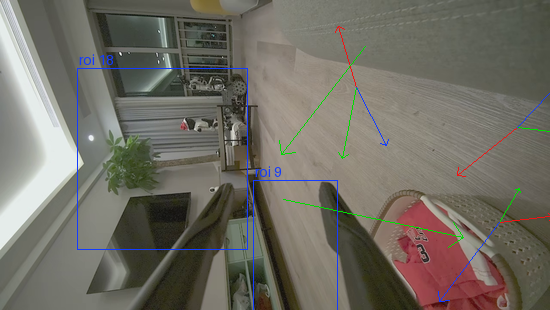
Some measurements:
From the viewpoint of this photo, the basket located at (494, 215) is 0.34 meters away.
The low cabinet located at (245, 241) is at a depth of 1.89 meters.
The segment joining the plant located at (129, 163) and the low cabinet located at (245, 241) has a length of 2.68 meters.
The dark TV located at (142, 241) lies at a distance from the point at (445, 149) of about 2.68 meters.
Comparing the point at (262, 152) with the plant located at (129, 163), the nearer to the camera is the point at (262, 152).
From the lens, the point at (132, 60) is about 3.53 meters away.
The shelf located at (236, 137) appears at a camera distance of 3.17 meters.
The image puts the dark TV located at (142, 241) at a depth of 2.25 meters.
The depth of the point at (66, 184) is 2.82 meters.
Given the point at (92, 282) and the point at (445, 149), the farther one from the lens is the point at (92, 282).
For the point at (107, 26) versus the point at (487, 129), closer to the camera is the point at (487, 129).
